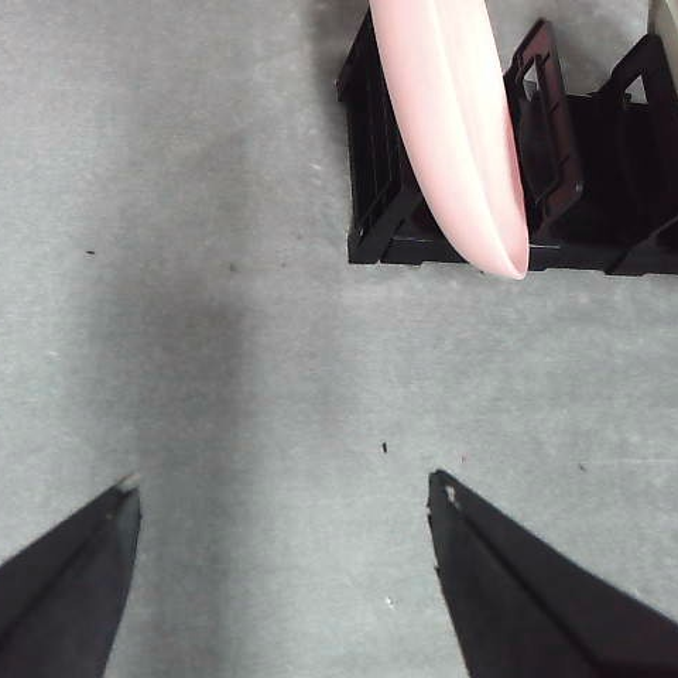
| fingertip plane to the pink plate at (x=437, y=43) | 14cm |
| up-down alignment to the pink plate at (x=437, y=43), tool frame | 9cm up |
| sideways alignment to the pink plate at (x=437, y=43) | 5cm to the right |
